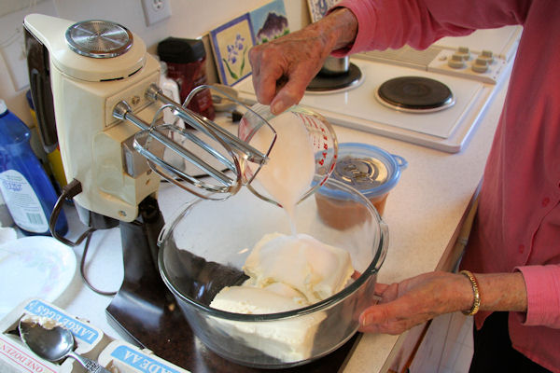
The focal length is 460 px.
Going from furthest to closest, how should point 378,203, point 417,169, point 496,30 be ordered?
point 496,30 > point 417,169 > point 378,203

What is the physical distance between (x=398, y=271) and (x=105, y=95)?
56 cm

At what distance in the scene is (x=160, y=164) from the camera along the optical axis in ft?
1.90

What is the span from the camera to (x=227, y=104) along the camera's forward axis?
1.27 meters

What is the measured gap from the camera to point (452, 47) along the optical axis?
159cm

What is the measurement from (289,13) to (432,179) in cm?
86

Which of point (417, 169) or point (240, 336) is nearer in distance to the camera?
point (240, 336)

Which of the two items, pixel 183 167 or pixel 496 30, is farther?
pixel 496 30

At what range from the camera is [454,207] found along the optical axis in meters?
0.95

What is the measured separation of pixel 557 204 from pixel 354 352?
1.34ft

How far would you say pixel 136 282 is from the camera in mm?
752

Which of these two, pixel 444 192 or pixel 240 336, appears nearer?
pixel 240 336

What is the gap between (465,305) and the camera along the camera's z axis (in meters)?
0.68

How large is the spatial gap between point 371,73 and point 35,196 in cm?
102

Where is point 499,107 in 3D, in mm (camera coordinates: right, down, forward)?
(611, -219, 1285)

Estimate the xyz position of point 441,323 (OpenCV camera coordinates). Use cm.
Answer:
(41, 35, 117)

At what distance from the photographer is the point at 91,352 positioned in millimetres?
601

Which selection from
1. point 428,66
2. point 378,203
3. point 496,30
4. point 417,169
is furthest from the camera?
point 496,30

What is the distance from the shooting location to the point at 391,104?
49.5 inches

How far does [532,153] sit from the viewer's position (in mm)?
791

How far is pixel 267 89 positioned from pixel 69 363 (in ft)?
1.52

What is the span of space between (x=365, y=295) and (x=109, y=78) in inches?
17.5

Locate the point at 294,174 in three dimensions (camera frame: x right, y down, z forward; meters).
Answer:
(0.02, -0.02, 0.70)
